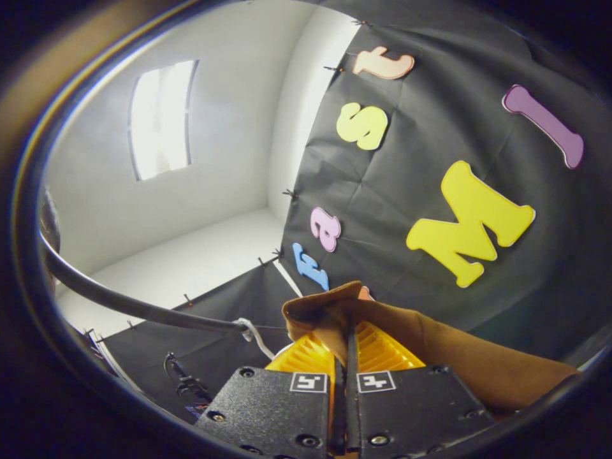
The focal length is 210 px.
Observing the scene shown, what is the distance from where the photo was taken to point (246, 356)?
102.7 cm

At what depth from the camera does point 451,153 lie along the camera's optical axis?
0.41m

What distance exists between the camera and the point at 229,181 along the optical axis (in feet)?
6.93

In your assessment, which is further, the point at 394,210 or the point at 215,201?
the point at 215,201

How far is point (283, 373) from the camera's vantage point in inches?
2.63

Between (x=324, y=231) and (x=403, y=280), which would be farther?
(x=324, y=231)

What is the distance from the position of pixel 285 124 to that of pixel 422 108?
5.219ft

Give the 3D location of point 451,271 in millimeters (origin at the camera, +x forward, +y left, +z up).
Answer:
(472, -419, -139)

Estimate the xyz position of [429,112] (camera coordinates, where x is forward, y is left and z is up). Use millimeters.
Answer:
(427, -341, 404)

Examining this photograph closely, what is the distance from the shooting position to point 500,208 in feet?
1.07

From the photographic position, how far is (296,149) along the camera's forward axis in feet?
5.47

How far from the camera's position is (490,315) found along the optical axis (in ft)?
1.22

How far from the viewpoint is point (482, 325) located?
39.4 centimetres

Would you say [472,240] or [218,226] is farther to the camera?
[218,226]

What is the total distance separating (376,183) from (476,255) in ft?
1.44

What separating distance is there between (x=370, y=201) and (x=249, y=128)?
67.21 inches

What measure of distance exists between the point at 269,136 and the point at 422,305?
2.18 metres
